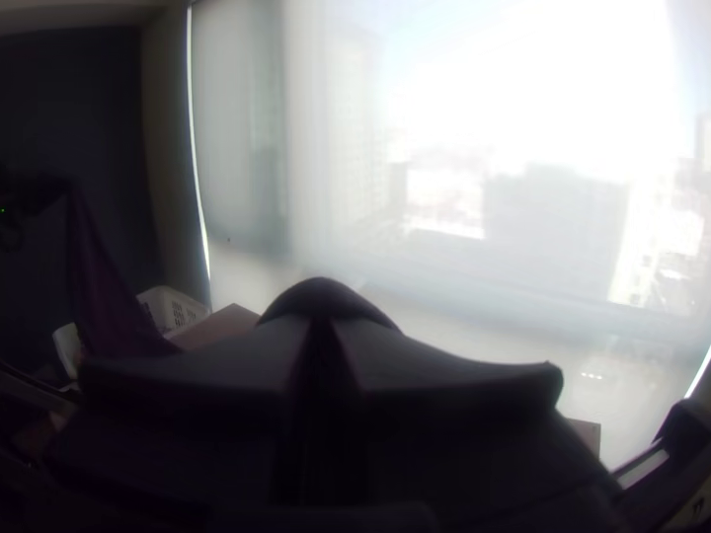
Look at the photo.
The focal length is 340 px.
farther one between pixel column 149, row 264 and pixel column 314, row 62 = pixel column 149, row 264
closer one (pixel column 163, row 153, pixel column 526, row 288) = pixel column 526, row 288
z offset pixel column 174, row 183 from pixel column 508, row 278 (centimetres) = 63
